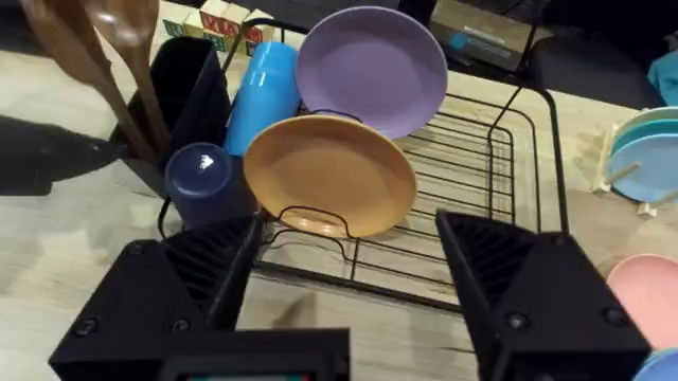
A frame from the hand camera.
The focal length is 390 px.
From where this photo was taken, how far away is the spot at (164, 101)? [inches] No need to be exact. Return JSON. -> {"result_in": 16}
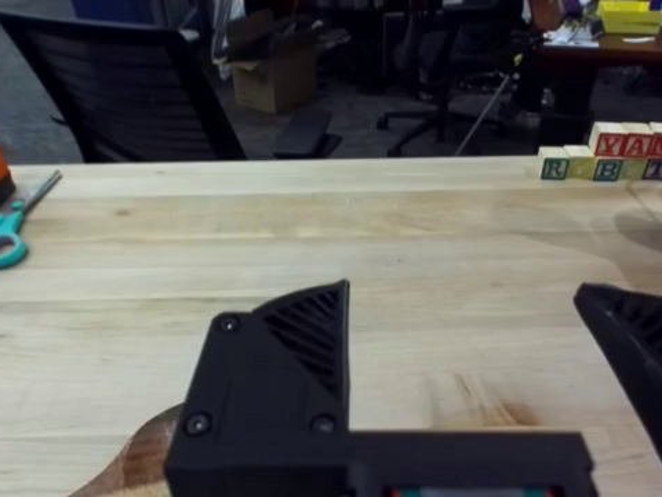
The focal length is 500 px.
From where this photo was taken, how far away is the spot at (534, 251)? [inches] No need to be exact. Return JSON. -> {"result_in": 19}
